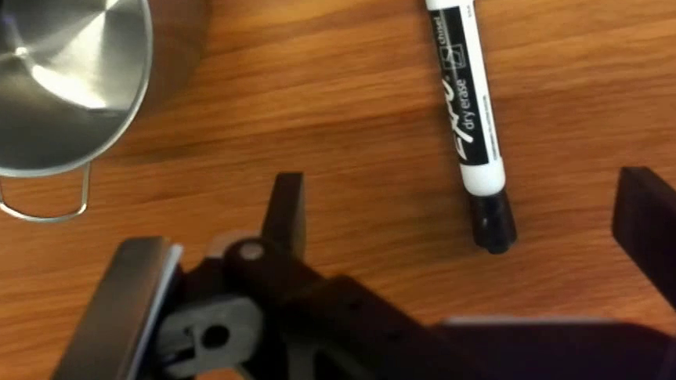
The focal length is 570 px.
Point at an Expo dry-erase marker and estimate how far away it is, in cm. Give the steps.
Pixel: (464, 95)
Edges: (447, 113), (491, 105)
Span in pixels = sqrt((491 - 447)^2 + (113 - 105)^2) = 45 px
Physical span ≈ 1.7 cm
Depth = focal length * physical span / span in pixels = 570 * 1.7 / 45 = 21.5 cm
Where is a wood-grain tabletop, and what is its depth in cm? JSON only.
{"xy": [331, 38], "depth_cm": 23.8}
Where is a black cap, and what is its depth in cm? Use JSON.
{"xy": [493, 224], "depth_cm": 23.8}
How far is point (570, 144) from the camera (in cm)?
24.2
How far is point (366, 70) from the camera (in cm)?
24.0
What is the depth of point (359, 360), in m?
0.081
